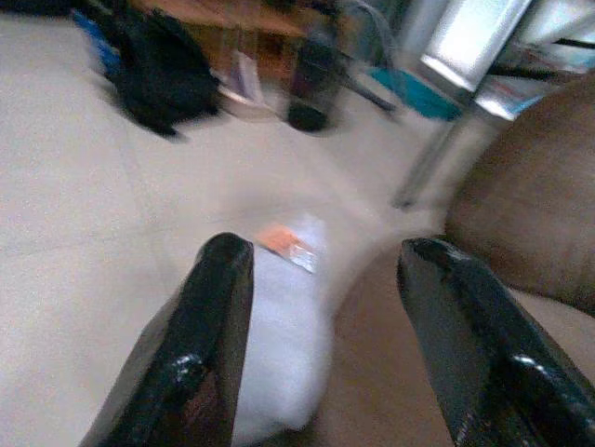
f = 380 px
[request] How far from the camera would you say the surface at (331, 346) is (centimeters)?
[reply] 40.0 cm.
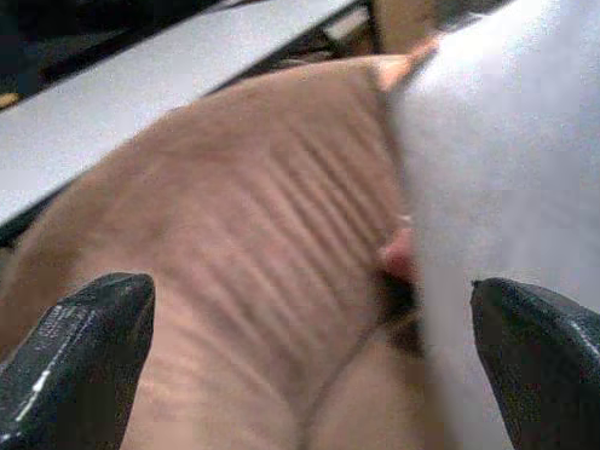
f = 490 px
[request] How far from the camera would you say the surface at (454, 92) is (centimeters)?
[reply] 32.2 cm.
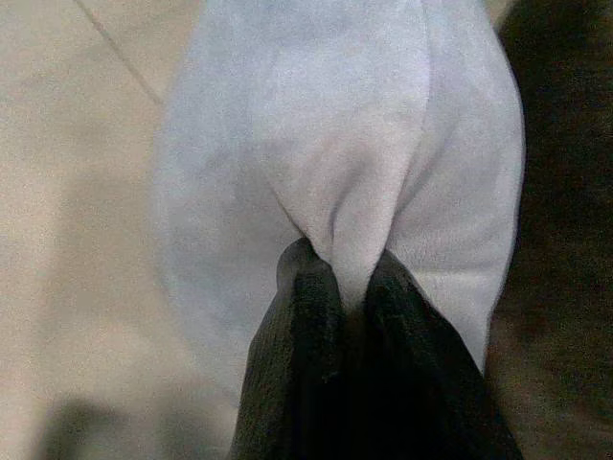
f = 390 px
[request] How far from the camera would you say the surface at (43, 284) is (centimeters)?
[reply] 43.2 cm.
